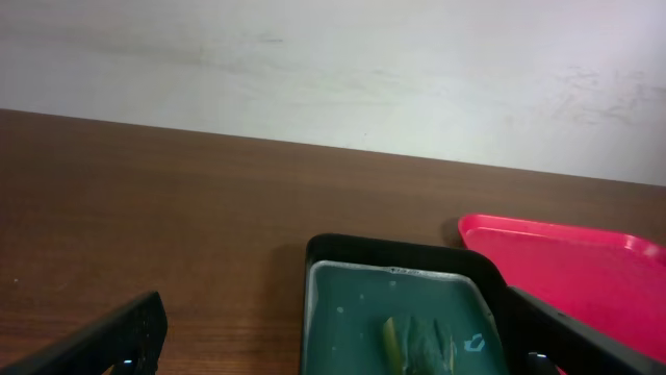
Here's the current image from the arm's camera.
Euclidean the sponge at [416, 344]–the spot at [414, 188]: 31.8cm.
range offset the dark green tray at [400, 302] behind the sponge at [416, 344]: 6.3cm.
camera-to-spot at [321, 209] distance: 44.9cm.
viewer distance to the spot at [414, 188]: 54.5cm.
